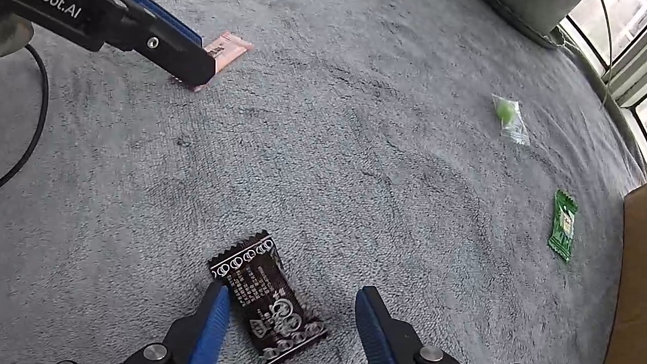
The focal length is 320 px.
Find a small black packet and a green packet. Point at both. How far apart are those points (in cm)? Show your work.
Small black packet: at (282, 328), depth ≈ 11.4 cm
Green packet: at (559, 241), depth ≈ 14.9 cm
Gap in the image plane ≈ 18.0 cm
Depth gap = 14.9 - 11.4 = 3.5 cm
Straight-line distance = √(gap in the image plane² + depth gap²) = √(18.0² + 3.5²) = 18.3 cm
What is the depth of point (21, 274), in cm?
11.1
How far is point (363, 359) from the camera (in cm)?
11.9
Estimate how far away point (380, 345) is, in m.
0.081
